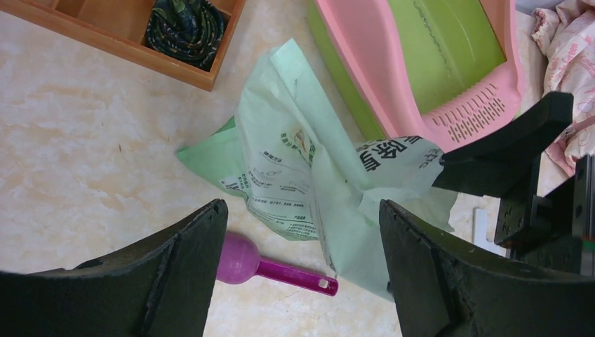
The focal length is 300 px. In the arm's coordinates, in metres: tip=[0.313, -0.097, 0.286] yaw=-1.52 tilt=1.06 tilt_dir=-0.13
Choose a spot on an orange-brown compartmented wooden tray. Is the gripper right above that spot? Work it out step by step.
Orange-brown compartmented wooden tray: at (73, 17)
Going straight down, the gripper lands at: (240, 213)
Error right in the image ≈ -0.192 m
Error up in the image ≈ 0.204 m
Image right, in the arm's axes = (cos(yaw), sin(yaw)) = (cos(-1.52), sin(-1.52)) = (0.051, -0.999)
Image up, in the arm's axes = (-sin(yaw), cos(yaw)) = (0.999, 0.051)
Move = error right * image right + error up * image up = -0.192 * (0.051, -0.999) + 0.204 * (0.999, 0.051) = (0.194, 0.202) m
New position = tip + move = (0.313, -0.097) + (0.194, 0.202) = (0.507, 0.105) m
Distance to move = sqrt(0.194^2 + 0.202^2) = 0.280 m
Lined up (within 0.02 m)? 0.280 >= 0.02, so no
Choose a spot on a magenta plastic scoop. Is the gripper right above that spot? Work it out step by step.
Magenta plastic scoop: at (242, 263)
Going straight down, the gripper lands at: (240, 213)
Error right in the image ≈ 0.001 m
Error up in the image ≈ -0.060 m
Image right, in the arm's axes = (cos(yaw), sin(yaw)) = (cos(-1.52), sin(-1.52)) = (0.051, -0.999)
Image up, in the arm's axes = (-sin(yaw), cos(yaw)) = (0.999, 0.051)
Move = error right * image right + error up * image up = 0.001 * (0.051, -0.999) + (-0.060) * (0.999, 0.051) = (-0.060, -0.004) m
New position = tip + move = (0.313, -0.097) + (-0.060, -0.004) = (0.253, -0.101) m
Distance to move = sqrt((-0.060)^2 + (-0.004)^2) = 0.060 m
Lined up (within 0.02 m)? 0.060 >= 0.02, so no
